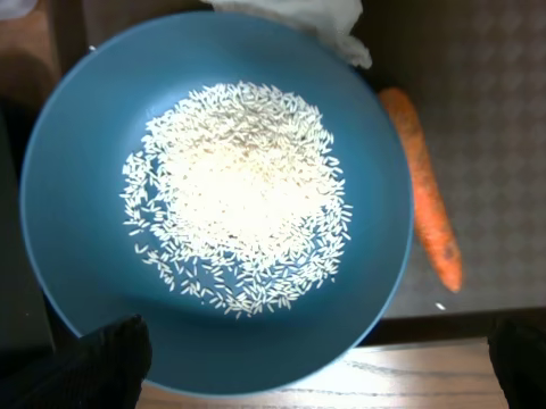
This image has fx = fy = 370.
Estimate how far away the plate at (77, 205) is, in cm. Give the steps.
Actual span: about 20.2 cm
Opposite edges: (51, 95), (385, 307)
Apparent span = sqrt((385 - 51)^2 + (307 - 95)^2) = 396 px
Distance from the camera = focal length * actual span / apparent span = 370 * 20.2 / 396 = 18.9 cm
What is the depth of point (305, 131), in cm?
22.5
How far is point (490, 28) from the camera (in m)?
0.228
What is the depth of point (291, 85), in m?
0.215
